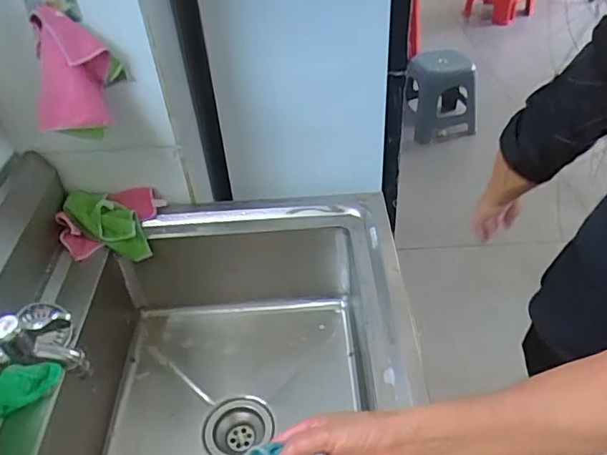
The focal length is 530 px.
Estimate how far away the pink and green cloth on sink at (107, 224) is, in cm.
84.1
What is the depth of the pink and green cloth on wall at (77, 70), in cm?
68.1
